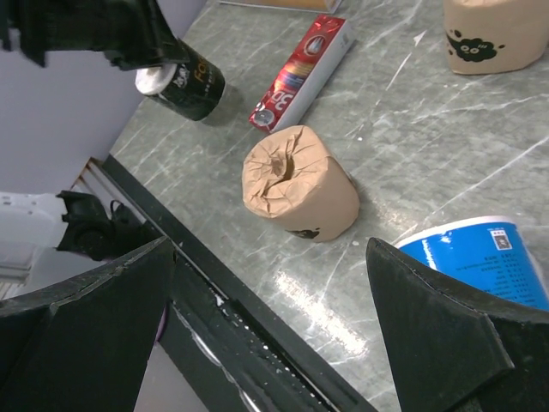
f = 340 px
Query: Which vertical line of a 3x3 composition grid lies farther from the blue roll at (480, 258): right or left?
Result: left
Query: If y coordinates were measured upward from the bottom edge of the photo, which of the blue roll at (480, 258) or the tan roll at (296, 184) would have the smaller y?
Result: the blue roll
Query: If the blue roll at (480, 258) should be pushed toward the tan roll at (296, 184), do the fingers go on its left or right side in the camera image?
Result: right
